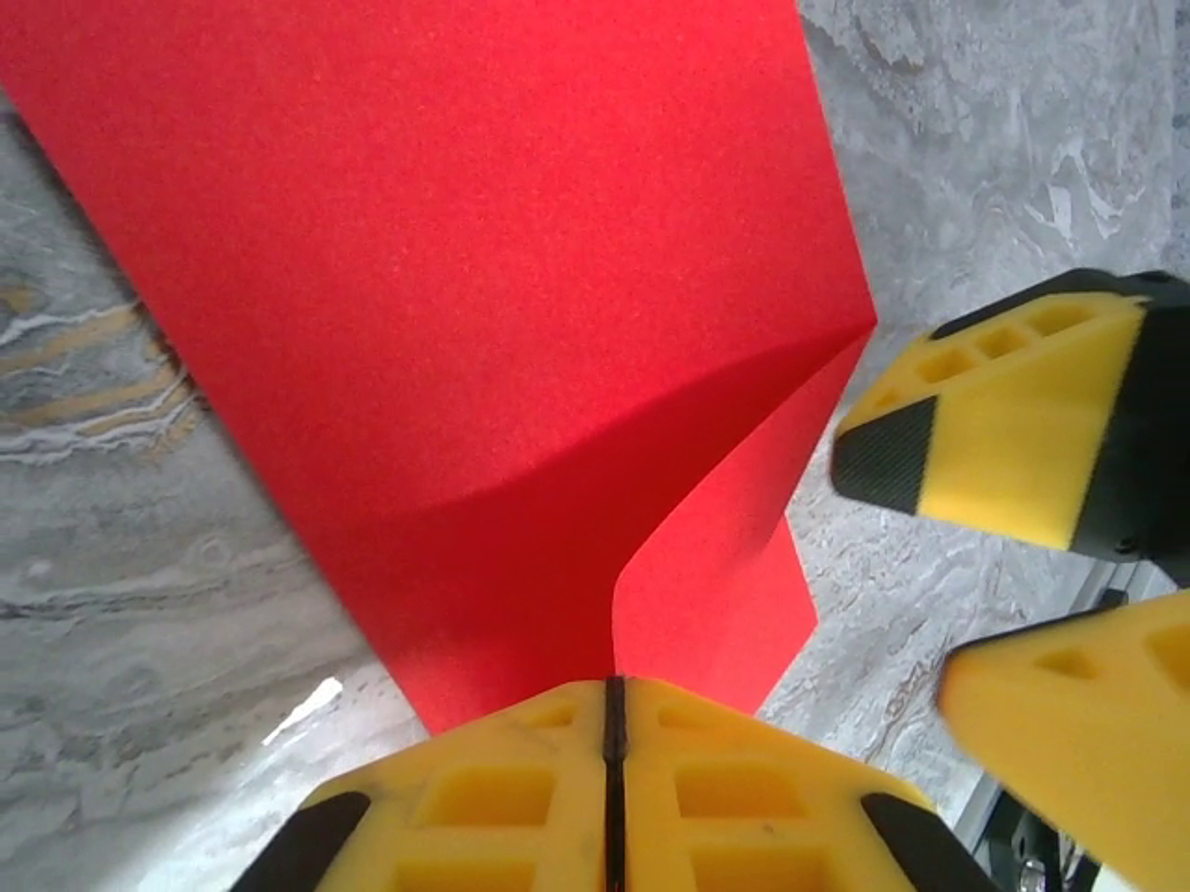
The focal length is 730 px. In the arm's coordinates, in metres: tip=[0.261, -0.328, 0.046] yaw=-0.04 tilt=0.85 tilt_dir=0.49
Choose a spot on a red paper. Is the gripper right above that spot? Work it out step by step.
Red paper: at (502, 274)
Where the gripper would land: (480, 661)
Offset right in the picture ≈ 0.001 m
Offset up in the picture ≈ 0.060 m
Picture right, in the arm's axes = (cos(yaw), sin(yaw)) = (cos(-0.04), sin(-0.04)) = (0.999, -0.040)
Picture up, in the arm's axes = (-sin(yaw), cos(yaw)) = (0.040, 0.999)
Move = offset right × picture right + offset up × picture up = 0.001 × (0.999, -0.040) + 0.060 × (0.040, 0.999) = (0.003, 0.060) m
Target = tip + move = (0.261, -0.328) + (0.003, 0.060) = (0.264, -0.268) m
Length of the move = √(0.003² + 0.060²) = 0.060 m
Lined up (within 0.02 m)? 0.060 ≥ 0.02, so no
